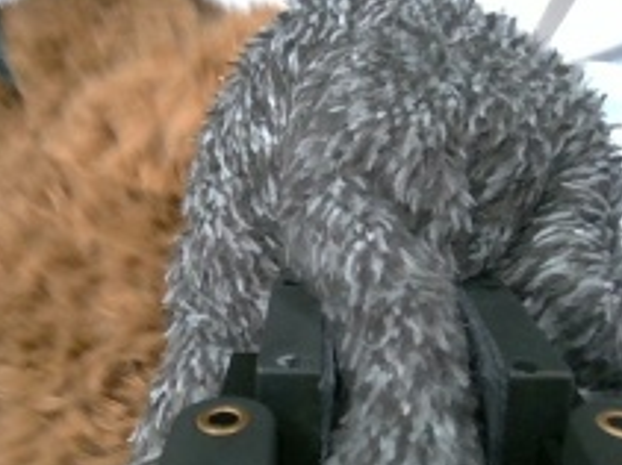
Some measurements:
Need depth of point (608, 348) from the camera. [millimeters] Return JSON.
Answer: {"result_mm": 90}
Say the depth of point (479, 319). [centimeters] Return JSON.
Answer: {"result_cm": 8.4}
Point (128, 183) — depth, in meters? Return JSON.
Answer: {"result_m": 0.173}
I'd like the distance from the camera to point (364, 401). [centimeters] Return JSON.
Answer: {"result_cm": 7.4}
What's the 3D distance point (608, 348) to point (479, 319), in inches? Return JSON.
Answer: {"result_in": 0.9}
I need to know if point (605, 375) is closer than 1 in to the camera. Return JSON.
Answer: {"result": false}
